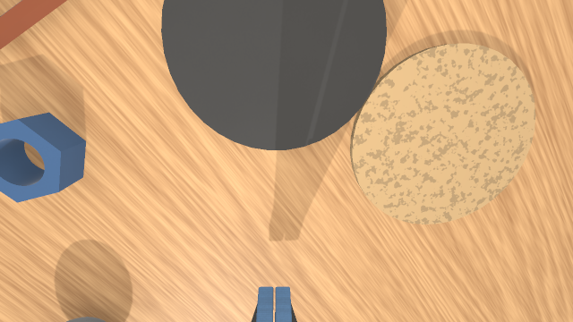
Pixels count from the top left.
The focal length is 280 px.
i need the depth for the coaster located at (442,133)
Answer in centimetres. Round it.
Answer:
14
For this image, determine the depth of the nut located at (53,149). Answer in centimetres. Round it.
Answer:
11
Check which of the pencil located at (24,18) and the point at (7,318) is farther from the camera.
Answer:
point at (7,318)
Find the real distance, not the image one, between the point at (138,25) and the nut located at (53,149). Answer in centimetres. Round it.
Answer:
6
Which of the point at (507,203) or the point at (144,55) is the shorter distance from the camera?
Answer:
point at (144,55)
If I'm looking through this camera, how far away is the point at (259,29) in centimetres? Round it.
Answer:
12
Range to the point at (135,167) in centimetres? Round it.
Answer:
14
